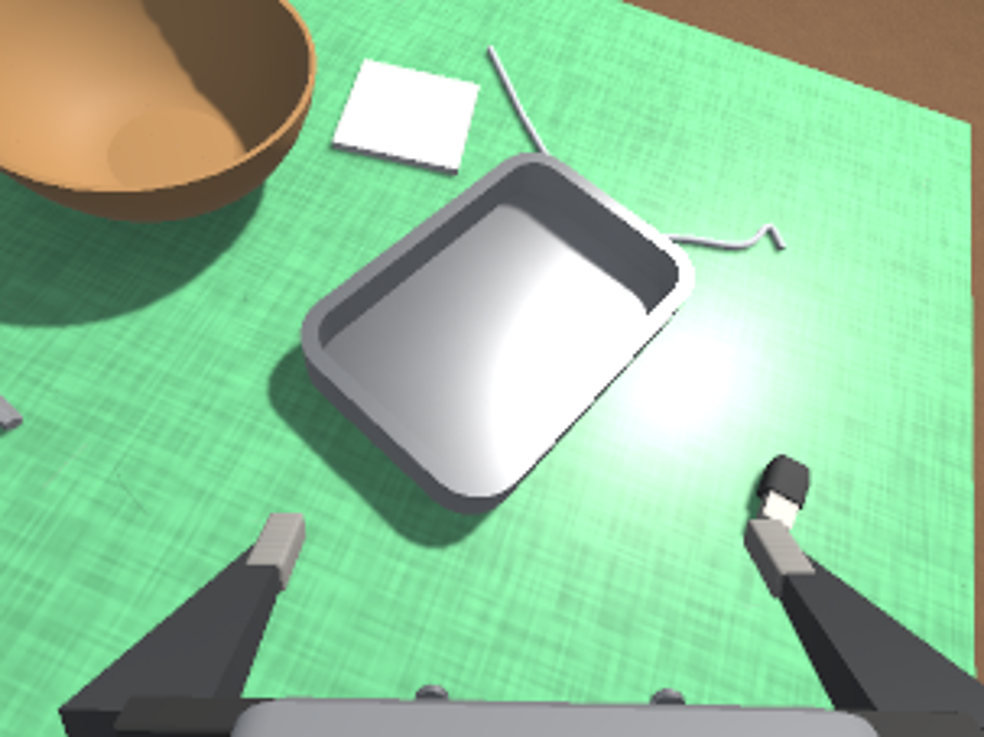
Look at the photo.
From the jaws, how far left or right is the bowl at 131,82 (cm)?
Probably 21.3 centimetres to the left.

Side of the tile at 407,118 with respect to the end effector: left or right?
Should be left.

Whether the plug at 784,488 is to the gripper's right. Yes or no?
yes

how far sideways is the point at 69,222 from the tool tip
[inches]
Something like 8.9 inches to the left.

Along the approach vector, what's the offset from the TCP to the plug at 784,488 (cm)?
Still 13.2 centimetres.

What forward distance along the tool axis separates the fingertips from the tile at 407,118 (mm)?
About 298 millimetres along the axis.

